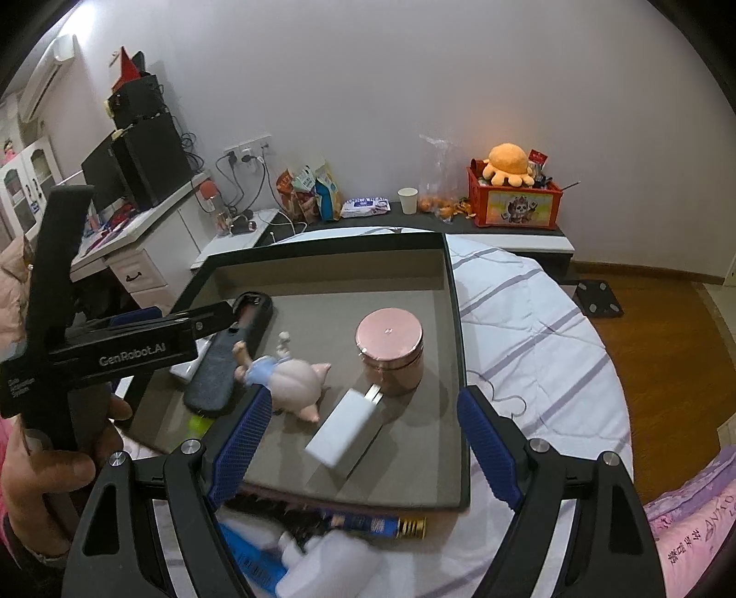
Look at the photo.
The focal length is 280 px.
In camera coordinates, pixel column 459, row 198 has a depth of 1033 mm.
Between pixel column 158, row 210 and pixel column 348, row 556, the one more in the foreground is pixel column 348, row 556.
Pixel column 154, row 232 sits 821 mm from the camera.
